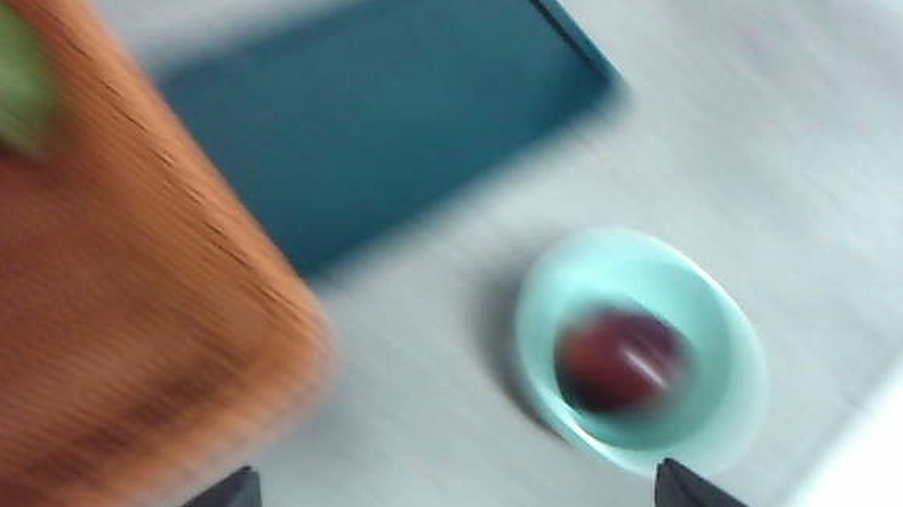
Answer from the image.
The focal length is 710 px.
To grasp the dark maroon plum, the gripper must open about 6.5 centimetres.
